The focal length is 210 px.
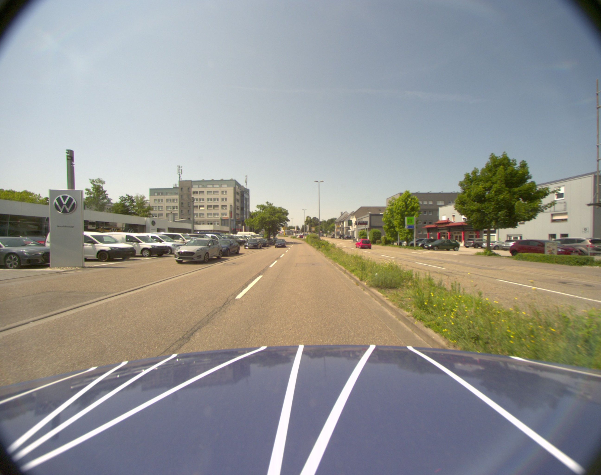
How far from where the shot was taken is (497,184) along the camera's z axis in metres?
15.2

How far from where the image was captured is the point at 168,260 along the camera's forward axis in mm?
14933

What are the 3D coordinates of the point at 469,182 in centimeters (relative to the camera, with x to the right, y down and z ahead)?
(1335, -454, 1676)

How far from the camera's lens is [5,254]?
9.61 metres

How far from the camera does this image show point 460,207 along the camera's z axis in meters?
16.3

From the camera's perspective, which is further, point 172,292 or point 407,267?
point 407,267

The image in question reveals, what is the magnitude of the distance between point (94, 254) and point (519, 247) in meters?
30.4

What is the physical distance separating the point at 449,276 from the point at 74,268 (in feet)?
56.9

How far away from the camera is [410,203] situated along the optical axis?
27821mm

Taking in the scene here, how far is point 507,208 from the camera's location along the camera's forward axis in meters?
14.2

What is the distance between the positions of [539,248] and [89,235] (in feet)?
102

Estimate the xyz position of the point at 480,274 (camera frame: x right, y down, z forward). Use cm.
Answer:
(865, 166, 1019)

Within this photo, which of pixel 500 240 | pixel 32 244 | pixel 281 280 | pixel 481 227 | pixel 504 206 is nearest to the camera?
pixel 281 280

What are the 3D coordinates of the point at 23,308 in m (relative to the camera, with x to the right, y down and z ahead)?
(-6.81, 1.67, 5.17)

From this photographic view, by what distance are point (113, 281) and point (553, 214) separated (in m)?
46.3

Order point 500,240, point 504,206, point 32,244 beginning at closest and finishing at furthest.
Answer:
point 32,244, point 504,206, point 500,240

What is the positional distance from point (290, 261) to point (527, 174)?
662 inches

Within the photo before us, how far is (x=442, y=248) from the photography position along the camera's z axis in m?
25.1

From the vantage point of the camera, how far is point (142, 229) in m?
33.2

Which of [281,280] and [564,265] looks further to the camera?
[564,265]

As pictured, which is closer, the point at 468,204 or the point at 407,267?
the point at 407,267

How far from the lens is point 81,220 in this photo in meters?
10.1

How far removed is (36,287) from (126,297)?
145 inches
